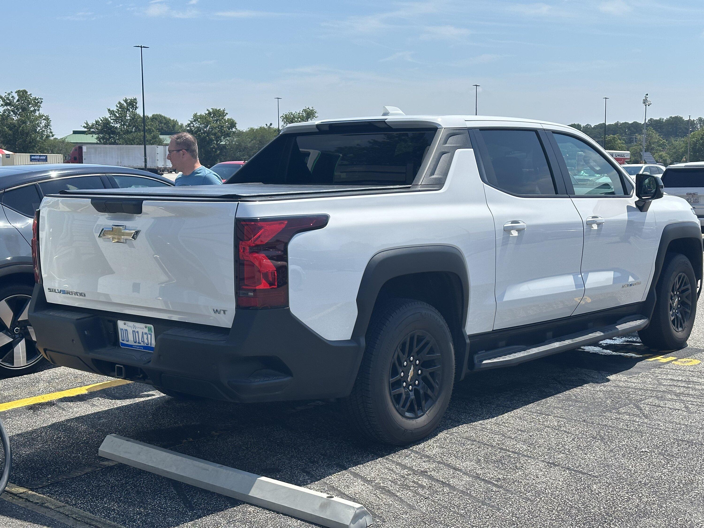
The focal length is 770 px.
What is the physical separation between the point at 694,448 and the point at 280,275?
8.55 feet

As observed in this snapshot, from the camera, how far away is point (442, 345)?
4.48 metres

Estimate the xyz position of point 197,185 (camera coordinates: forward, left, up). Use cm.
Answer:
(577, 116, 58)

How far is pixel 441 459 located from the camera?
422 centimetres

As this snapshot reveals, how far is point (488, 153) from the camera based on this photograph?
198 inches

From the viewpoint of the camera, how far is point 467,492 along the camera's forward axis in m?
3.74

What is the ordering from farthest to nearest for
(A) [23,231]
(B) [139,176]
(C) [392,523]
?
1. (B) [139,176]
2. (A) [23,231]
3. (C) [392,523]

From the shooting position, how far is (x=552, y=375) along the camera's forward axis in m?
6.11

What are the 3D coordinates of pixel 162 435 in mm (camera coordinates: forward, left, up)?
(4641, 1144, -1033)

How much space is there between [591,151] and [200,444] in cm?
367

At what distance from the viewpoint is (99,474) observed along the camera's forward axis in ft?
13.2

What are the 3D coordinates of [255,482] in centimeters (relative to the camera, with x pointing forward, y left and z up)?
(365, 46, -104)

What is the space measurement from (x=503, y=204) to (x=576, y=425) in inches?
57.2

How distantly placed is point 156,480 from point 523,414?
240 cm

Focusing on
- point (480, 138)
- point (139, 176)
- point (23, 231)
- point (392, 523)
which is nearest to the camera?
point (392, 523)

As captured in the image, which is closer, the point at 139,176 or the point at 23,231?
the point at 23,231

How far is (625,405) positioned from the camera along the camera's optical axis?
521 centimetres

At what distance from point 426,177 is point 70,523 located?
8.71ft

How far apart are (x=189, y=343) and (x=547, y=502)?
185 cm

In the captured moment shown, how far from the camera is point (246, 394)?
3637 millimetres

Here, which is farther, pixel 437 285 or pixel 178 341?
pixel 437 285

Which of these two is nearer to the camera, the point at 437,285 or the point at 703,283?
the point at 437,285

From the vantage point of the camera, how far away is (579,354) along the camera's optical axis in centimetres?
689
